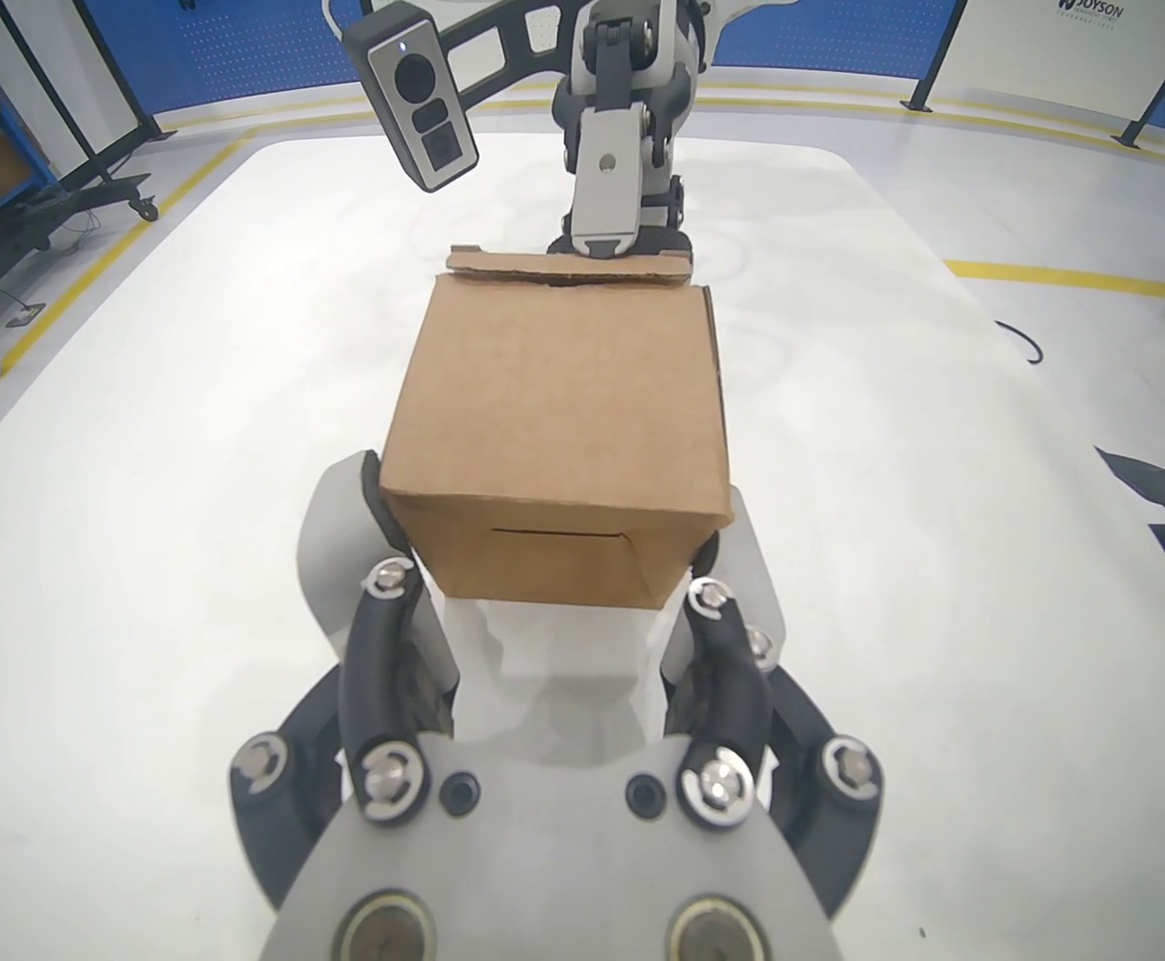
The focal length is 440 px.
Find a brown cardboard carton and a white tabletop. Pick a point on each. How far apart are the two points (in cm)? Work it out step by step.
Brown cardboard carton: pixel (555, 400), depth ≈ 10.8 cm
White tabletop: pixel (180, 453), depth ≈ 20.2 cm
Offset across the image ≈ 18.1 cm
Depth offset = 20.2 − 10.8 = 9.4 cm
Straight-line distance = √(offset across the image² + depth offset²) = √(18.1² + 9.4²) = 20.4 cm
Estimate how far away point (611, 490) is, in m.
0.093
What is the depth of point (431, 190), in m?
0.212
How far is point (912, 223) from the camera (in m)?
1.523
